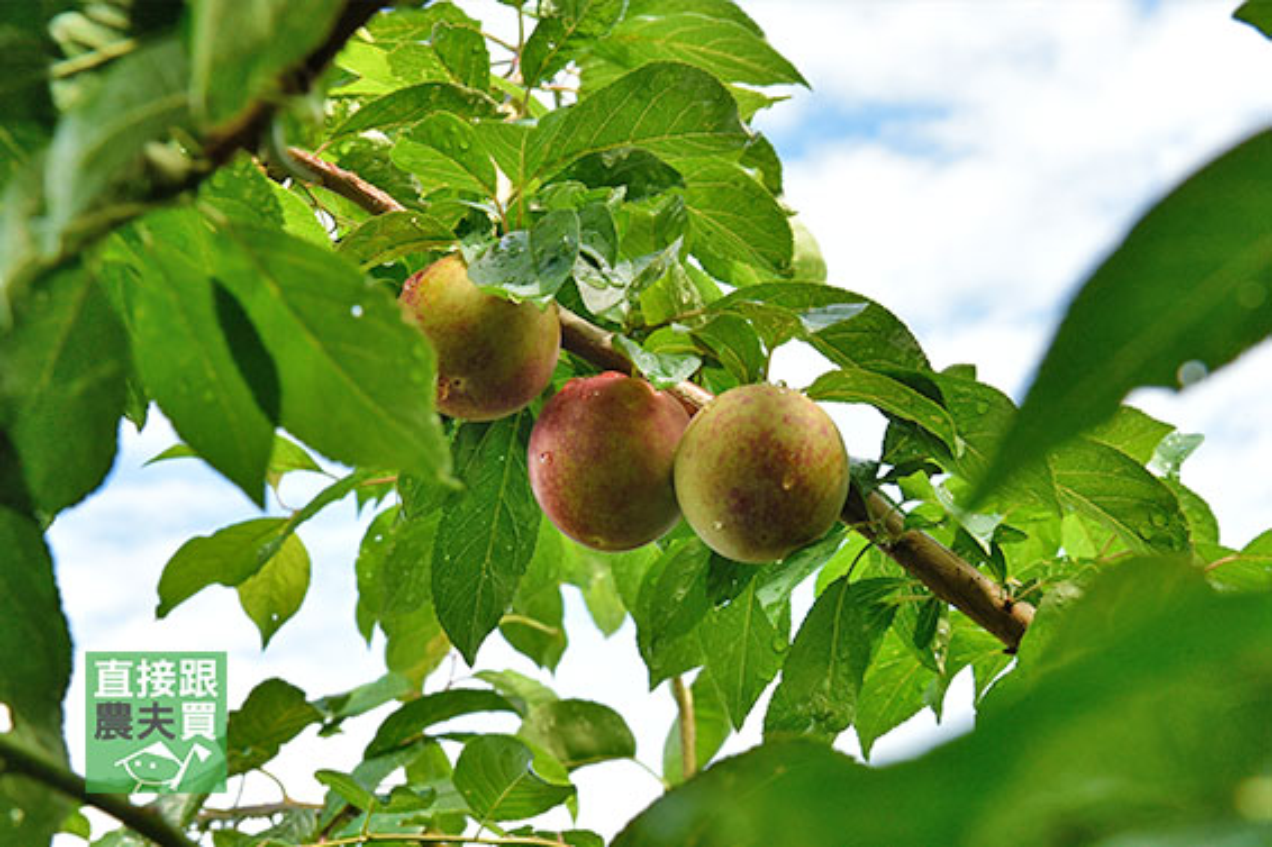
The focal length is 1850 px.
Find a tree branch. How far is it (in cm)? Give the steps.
Location: (857, 506)
Edge pixels: (291, 149), (1025, 627)
Span in pixels = sqrt((1025 - 291)^2 + (627 - 149)^2) = 876 px
True span ≈ 26.1 cm
Depth = focal length * true span / span in pixels = 1850 * 26.1 / 876 = 55.1 cm
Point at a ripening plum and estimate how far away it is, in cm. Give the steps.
Location: (760, 472)
Edge pixels: (727, 556), (794, 392)
Span in pixels = sqrt((794 - 727)^2 + (556 - 392)^2) = 177 px
True span ≈ 5.1 cm
Depth = focal length * true span / span in pixels = 1850 * 5.1 / 177 = 53.3 cm
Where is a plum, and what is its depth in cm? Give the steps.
Location: (607, 461)
Edge pixels: (607, 374), (607, 549)
Span in pixels = 549 - 374 = 175 px
True span ≈ 5.3 cm
Depth = focal length * true span / span in pixels = 1850 * 5.3 / 175 = 56.0 cm
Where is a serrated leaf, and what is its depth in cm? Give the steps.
Location: (201, 362)
Edge pixels: (140, 246), (264, 502)
Span in pixels = sqrt((264 - 140)^2 + (502 - 246)^2) = 284 px
True span ≈ 5.4 cm
Depth = focal length * true span / span in pixels = 1850 * 5.4 / 284 = 35.2 cm
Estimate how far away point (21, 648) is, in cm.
34.6
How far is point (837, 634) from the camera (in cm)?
58.5
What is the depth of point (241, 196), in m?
0.414
